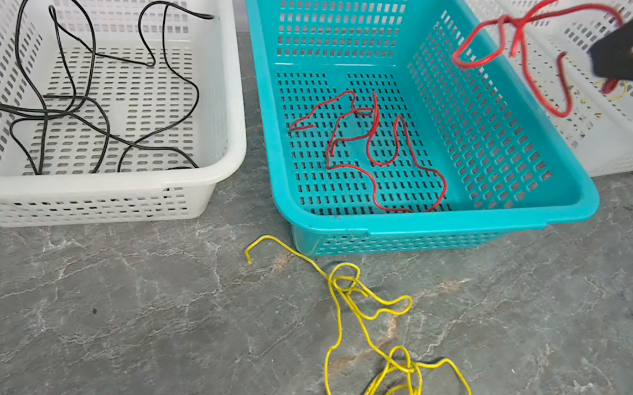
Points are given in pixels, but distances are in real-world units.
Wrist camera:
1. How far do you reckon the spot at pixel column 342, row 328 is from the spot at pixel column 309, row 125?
23.3 cm
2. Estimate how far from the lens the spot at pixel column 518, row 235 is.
43.3 cm
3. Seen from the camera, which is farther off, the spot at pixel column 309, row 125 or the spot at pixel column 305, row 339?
The spot at pixel column 309, row 125
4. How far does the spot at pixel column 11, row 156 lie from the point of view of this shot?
34.0 cm
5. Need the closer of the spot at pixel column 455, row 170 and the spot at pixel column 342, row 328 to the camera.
The spot at pixel column 342, row 328
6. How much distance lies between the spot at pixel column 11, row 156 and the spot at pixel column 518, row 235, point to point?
53.4 cm
